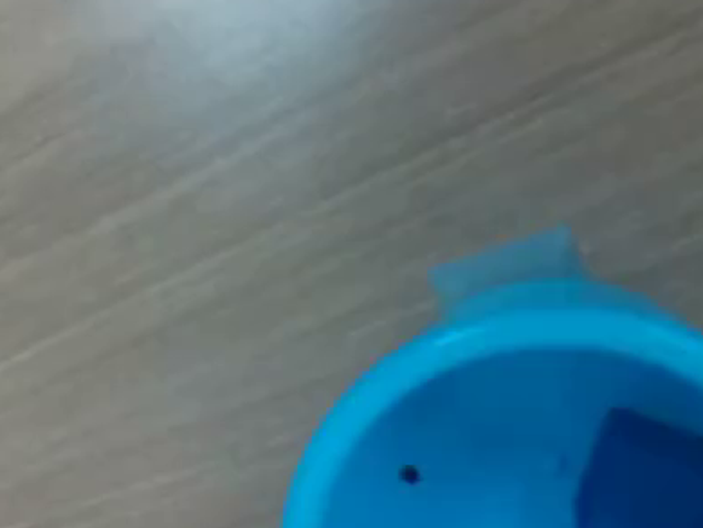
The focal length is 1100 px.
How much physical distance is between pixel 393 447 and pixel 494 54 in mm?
93

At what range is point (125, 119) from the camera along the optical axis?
0.267 meters

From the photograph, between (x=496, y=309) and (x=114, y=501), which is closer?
(x=496, y=309)

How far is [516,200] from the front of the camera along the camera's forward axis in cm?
25.6

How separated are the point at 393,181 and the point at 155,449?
0.093m

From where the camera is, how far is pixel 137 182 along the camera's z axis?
0.269m

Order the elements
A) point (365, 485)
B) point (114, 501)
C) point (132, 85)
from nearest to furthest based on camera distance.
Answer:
1. point (365, 485)
2. point (132, 85)
3. point (114, 501)

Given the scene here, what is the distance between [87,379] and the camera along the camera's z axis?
281 millimetres

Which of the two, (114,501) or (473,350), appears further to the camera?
(114,501)

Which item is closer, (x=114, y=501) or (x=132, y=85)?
(x=132, y=85)

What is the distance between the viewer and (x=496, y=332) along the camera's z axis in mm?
188

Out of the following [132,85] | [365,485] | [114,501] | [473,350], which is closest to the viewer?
[473,350]

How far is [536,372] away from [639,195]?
0.046 metres

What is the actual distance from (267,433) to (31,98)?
0.336 ft

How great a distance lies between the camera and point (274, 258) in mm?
267

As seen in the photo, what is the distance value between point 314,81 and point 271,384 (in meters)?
0.075

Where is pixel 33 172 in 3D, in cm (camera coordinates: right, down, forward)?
(-8.0, -2.3, 27.3)

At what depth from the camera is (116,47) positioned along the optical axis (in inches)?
10.39

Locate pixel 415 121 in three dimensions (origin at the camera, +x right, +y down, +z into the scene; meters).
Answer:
(0.015, -0.033, 0.256)

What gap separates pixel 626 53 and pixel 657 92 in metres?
0.011

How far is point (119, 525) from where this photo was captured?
287mm

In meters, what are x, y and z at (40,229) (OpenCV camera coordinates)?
(-0.079, -0.009, 0.276)

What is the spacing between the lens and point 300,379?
272 mm
